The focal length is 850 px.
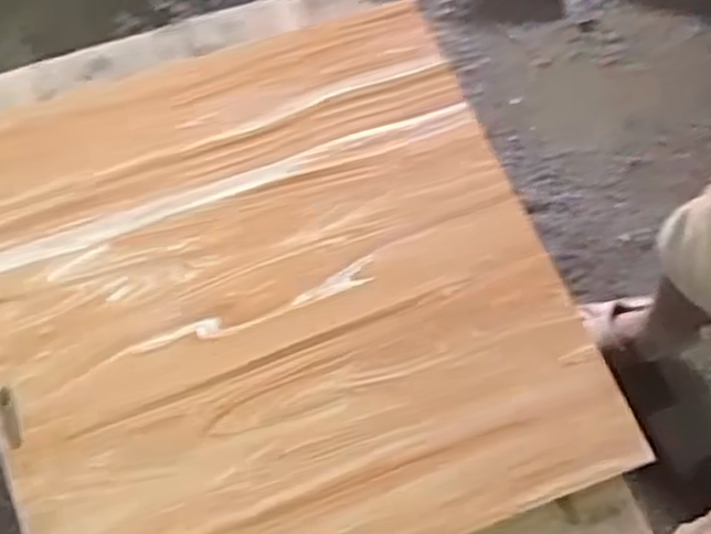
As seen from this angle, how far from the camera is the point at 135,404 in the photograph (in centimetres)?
85.4

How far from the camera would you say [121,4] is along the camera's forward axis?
4.745 feet

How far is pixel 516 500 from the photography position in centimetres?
87.1

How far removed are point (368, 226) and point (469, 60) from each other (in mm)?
763

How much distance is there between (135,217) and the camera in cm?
94.3

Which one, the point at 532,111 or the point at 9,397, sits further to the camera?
the point at 532,111

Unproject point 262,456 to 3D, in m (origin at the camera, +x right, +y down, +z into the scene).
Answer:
(-0.097, 0.195, 0.853)

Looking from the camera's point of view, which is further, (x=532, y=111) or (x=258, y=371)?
(x=532, y=111)

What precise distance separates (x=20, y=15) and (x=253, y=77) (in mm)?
587

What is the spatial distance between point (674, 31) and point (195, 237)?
120.1 centimetres

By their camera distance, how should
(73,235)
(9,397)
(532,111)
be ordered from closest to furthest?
(9,397)
(73,235)
(532,111)

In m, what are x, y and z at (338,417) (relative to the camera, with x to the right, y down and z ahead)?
(-0.020, 0.158, 0.881)

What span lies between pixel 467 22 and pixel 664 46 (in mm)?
381

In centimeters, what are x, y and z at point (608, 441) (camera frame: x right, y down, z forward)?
(26.1, 18.6, 91.6)

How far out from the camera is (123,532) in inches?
31.52

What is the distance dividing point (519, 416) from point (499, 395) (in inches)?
1.17

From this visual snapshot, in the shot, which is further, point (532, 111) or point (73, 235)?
point (532, 111)

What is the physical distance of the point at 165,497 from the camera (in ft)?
2.697

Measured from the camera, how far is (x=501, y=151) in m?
1.562

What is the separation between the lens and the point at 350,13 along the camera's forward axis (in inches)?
44.67

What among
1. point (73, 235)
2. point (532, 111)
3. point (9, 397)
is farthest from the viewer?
point (532, 111)

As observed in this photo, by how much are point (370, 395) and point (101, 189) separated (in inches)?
15.09

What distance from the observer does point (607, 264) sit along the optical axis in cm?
147.9
